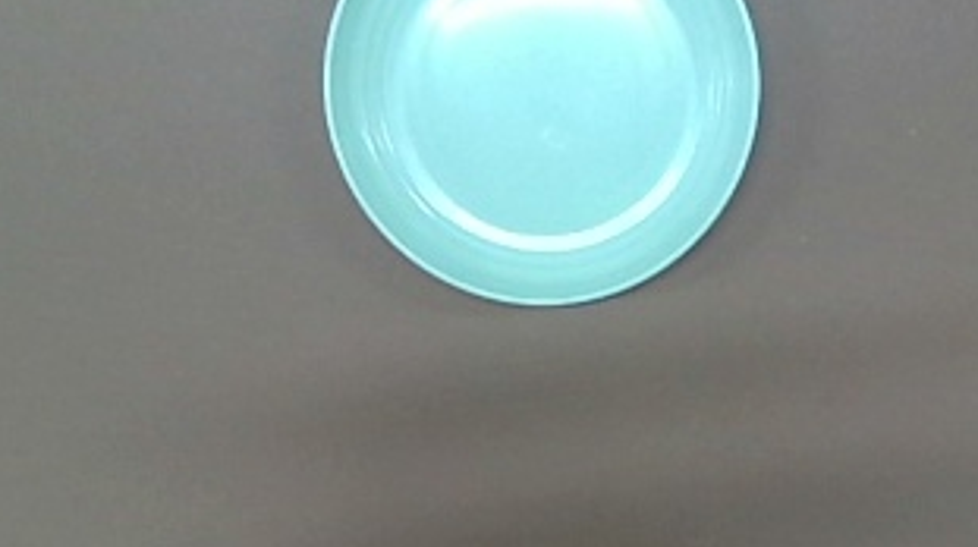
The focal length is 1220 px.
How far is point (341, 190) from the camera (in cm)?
58.7
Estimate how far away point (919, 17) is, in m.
0.570
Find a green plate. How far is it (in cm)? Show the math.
Position in the image: (542, 83)
Opposite edges: (325, 83), (759, 83)
Size in pixels = 759 - 325 = 434 px
Actual size ≈ 19.7 cm
Distance = focal length × actual size / size in pixels = 1220 × 19.7 / 434 = 55.4 cm
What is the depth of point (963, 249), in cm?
59.2
